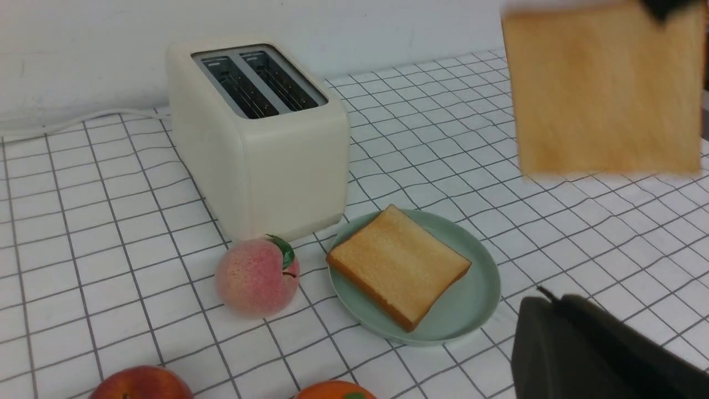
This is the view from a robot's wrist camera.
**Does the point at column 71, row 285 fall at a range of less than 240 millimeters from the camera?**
no

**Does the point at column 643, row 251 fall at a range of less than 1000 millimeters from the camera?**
yes

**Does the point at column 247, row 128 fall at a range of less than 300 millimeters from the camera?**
no

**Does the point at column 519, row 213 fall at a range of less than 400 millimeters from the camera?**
no

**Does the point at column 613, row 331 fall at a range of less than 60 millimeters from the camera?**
no

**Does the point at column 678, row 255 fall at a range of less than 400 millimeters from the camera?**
no

